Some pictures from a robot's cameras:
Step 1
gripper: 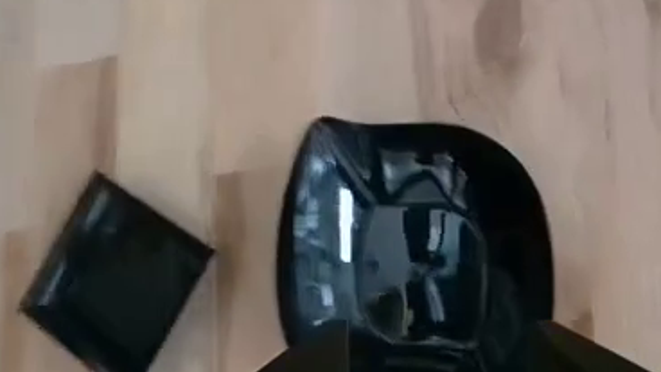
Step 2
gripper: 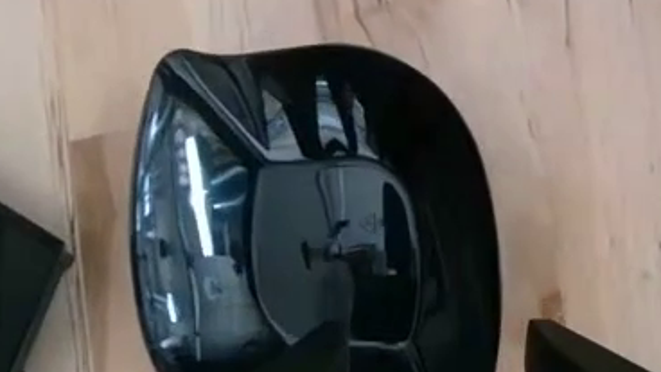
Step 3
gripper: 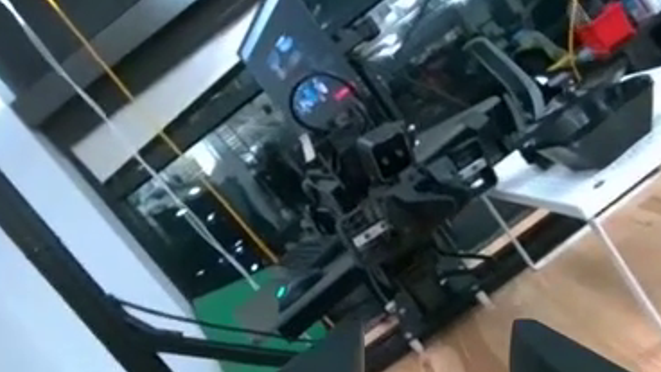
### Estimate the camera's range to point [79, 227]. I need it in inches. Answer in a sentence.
From the lens, point [79, 227] is about 139.7 inches away.

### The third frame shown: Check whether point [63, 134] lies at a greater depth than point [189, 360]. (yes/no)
Yes

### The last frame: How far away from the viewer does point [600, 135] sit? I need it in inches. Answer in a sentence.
The estimated depth of point [600, 135] from the camera is 16.7 inches.

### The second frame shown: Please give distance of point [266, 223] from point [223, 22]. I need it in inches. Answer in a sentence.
The straight-line distance between point [266, 223] and point [223, 22] is 2.6 inches.

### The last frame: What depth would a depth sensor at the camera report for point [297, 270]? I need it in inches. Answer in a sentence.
The depth of point [297, 270] is 55.3 inches.

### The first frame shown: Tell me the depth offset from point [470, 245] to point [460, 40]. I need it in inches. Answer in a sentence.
Point [460, 40] is farther from the camera than point [470, 245] by 1.5 inches.

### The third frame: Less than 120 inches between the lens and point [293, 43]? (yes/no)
Yes

